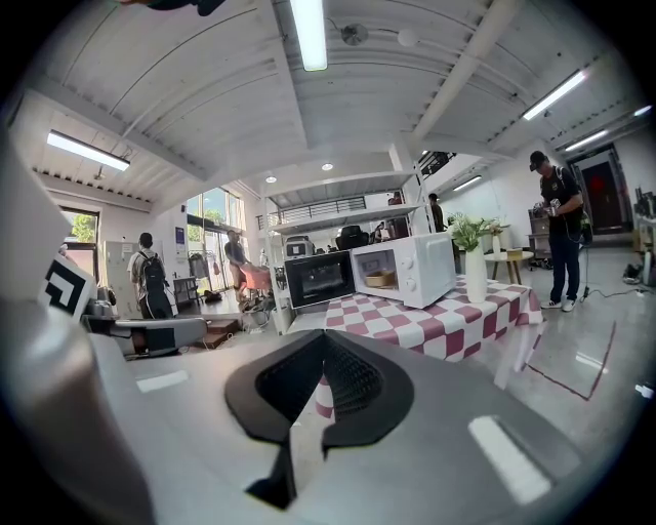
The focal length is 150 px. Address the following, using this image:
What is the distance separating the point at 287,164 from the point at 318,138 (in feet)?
2.185

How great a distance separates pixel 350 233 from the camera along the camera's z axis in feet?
7.465

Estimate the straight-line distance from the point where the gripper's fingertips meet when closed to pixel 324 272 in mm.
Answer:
692

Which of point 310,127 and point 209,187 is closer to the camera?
point 310,127

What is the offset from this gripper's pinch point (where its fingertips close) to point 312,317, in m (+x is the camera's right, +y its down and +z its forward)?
(-0.197, 0.805, 2.040)

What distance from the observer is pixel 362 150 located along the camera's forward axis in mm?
2186

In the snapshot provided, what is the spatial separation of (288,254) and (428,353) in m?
1.667

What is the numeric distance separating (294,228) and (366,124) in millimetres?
2012

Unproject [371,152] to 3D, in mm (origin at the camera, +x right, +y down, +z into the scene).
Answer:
(761, -1778, 2254)

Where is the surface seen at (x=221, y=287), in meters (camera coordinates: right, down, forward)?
(-3.465, 0.986, 4.536)

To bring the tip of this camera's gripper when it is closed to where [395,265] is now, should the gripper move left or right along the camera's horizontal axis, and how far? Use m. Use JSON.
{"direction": "right", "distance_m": 0.432}

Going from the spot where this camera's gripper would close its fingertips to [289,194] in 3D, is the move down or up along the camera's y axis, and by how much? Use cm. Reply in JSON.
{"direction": "up", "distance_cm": 85.5}

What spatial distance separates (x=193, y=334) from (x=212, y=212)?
6.318 m

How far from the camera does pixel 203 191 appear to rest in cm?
238.1

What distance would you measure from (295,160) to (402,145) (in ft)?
5.855

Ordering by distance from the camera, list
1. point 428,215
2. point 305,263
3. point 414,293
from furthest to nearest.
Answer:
point 428,215 > point 305,263 > point 414,293

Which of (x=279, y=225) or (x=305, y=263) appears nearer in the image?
(x=305, y=263)

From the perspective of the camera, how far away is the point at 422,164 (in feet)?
14.633

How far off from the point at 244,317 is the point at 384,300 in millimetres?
2403

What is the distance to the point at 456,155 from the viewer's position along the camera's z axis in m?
2.812

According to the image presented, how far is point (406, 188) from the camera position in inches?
81.19

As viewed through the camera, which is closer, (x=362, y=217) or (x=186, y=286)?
(x=362, y=217)

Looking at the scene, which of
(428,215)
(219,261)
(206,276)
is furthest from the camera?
(219,261)

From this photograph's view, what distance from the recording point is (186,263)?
11.236ft

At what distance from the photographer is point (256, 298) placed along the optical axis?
265.7 cm

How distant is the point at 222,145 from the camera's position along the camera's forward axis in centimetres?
178.5

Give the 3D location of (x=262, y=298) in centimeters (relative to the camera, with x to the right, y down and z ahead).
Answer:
(-113.4, 73.4, 261.3)
